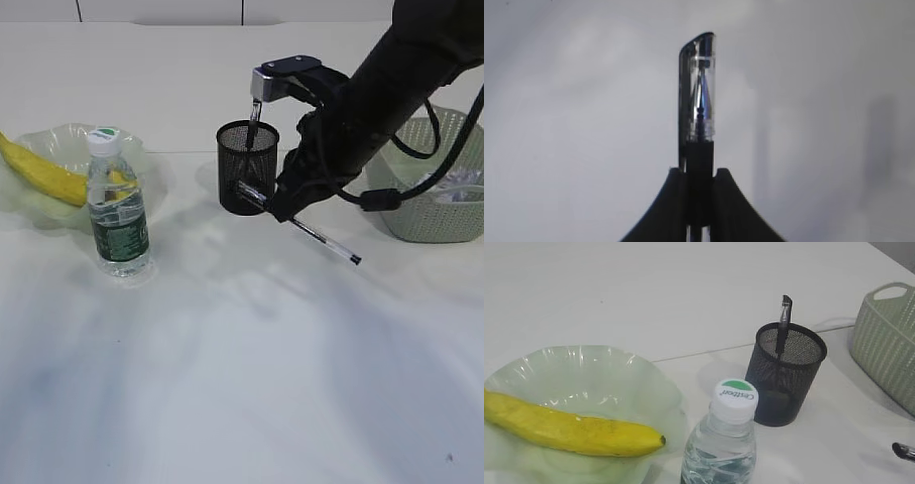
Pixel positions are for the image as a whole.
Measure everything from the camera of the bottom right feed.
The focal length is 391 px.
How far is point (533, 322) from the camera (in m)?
0.599
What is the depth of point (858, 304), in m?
0.768
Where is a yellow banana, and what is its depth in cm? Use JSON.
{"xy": [563, 428], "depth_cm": 41.6}
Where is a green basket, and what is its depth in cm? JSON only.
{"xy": [904, 354], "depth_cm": 52.2}
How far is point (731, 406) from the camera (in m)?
0.263
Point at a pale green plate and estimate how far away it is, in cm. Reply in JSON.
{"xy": [586, 366], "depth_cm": 48.6}
